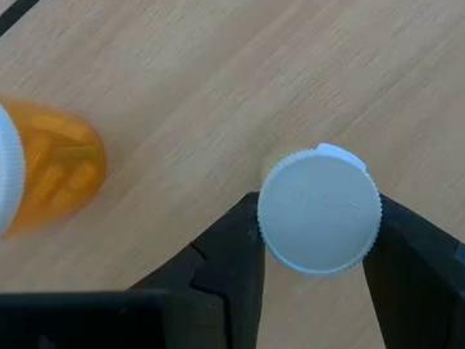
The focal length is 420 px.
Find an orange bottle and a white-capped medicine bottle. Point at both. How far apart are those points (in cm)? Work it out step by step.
Orange bottle: pixel (51, 166), depth ≈ 12.1 cm
White-capped medicine bottle: pixel (319, 212), depth ≈ 8.9 cm
Offset across the image ≈ 7.5 cm
Depth offset = 12.1 − 8.9 = 3.2 cm
Distance = √(offset across the image² + depth offset²) = √(7.5² + 3.2²) = 8.2 cm
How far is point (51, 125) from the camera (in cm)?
12.8
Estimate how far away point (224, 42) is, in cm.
15.3
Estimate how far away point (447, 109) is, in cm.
15.5
